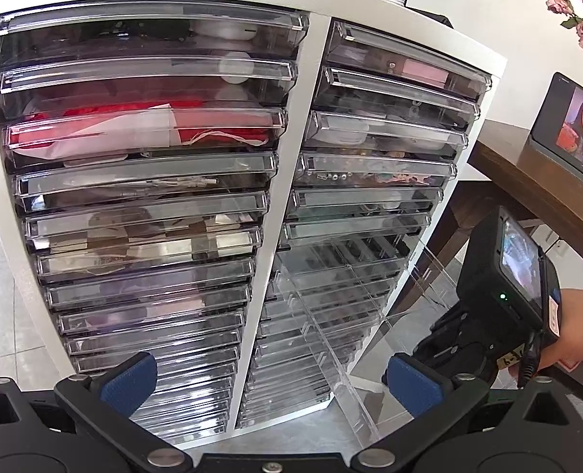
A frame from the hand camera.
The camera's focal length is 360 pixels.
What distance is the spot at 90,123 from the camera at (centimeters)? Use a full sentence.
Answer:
The camera sees the spot at 90,123 at a depth of 23.0 centimeters.
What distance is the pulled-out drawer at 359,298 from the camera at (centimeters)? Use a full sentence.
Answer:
The camera sees the pulled-out drawer at 359,298 at a depth of 55.9 centimeters.
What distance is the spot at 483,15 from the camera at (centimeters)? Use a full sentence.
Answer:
The camera sees the spot at 483,15 at a depth of 101.1 centimeters.
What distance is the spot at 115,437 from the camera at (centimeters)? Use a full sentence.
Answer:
The camera sees the spot at 115,437 at a depth of 6.0 centimeters.
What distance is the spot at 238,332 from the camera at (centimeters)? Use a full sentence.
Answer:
The camera sees the spot at 238,332 at a depth of 47.9 centimeters.
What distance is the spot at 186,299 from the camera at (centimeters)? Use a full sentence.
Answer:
The camera sees the spot at 186,299 at a depth of 39.7 centimeters.
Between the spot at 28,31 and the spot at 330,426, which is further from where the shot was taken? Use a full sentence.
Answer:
Out of the spot at 330,426 and the spot at 28,31, the one further from the camera is the spot at 330,426.
